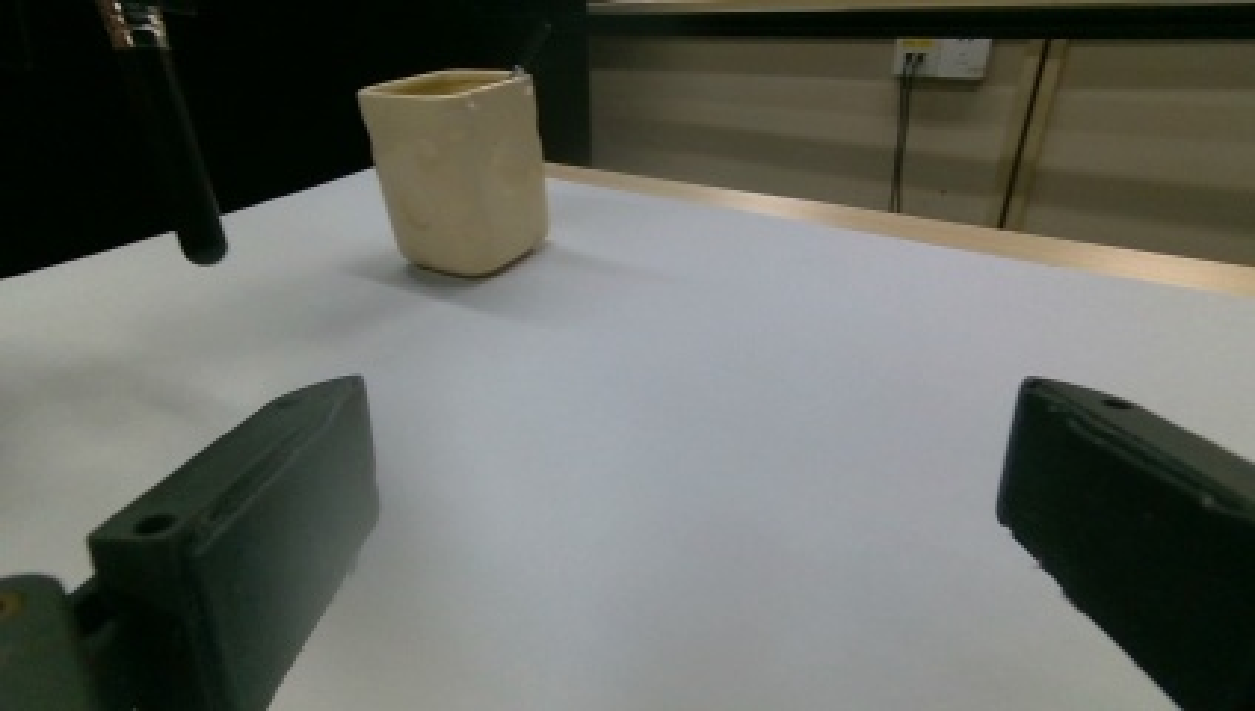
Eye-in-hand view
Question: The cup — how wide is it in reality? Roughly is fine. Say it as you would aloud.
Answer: Nine centimetres

